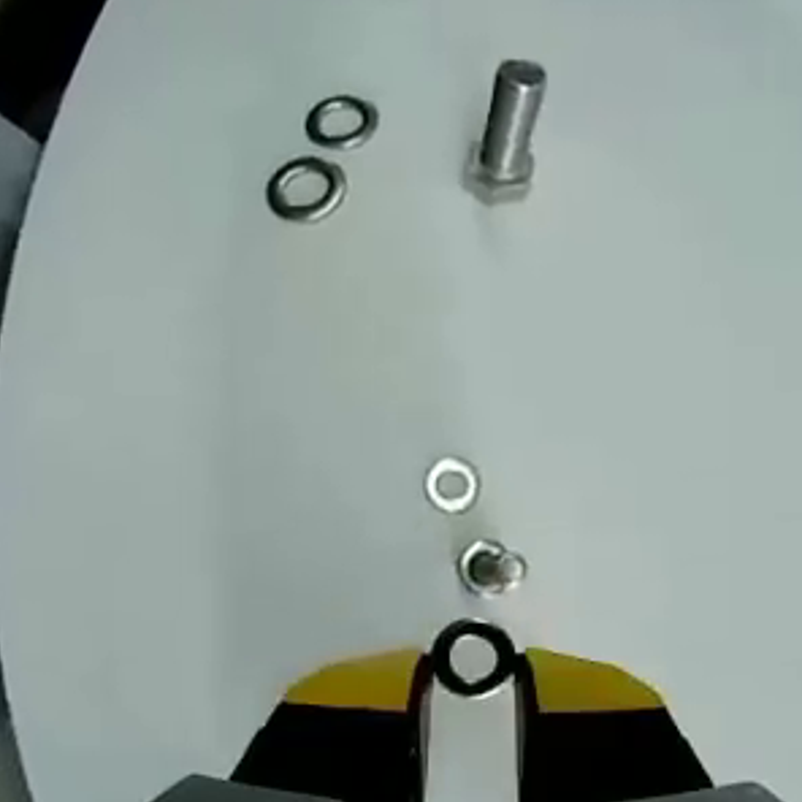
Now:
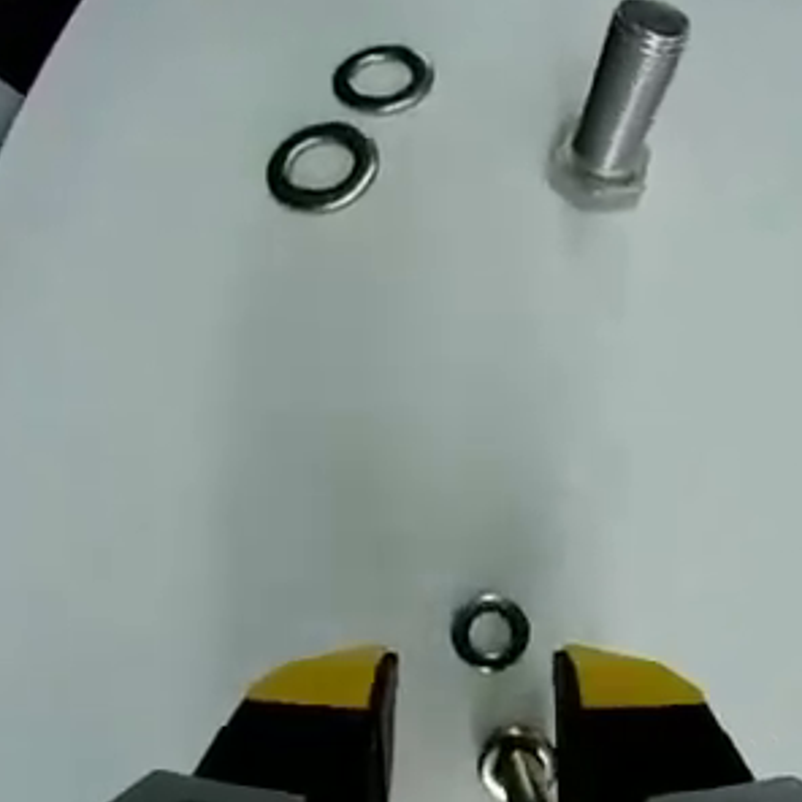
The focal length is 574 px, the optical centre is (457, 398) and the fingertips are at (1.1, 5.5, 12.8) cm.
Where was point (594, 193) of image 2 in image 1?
[496, 191]
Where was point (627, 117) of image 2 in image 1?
[512, 139]
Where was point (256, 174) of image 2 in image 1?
[256, 197]
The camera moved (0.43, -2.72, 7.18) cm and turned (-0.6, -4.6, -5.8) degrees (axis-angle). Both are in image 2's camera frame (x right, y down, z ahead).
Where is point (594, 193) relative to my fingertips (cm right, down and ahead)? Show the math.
In image 1: (496, 191)
Lens distortion: too large to triangulate
Depth by eye ≈ 16.0 cm
Right of the camera ≈ 4.1 cm
Down from the camera ≈ -6.1 cm
From the fingertips = (right, down, depth) − fingertips = (4.1, -6.1, 16.0) − (1.1, 5.5, 12.8) = (3.0, -11.6, 3.2) cm
Between the fingers? no
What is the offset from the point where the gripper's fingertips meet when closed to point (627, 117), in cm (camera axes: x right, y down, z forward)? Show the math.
In image 1: (512, 139)
Lens distortion: too large to triangulate
Depth by eye ≈ 13.4 cm
Right of the camera ≈ 4.5 cm
Down from the camera ≈ -7.4 cm
From the fingertips = (right, down, depth) − fingertips = (4.5, -7.4, 13.4) − (1.1, 5.5, 12.8) = (3.4, -12.9, 0.6) cm
Between the fingers? no
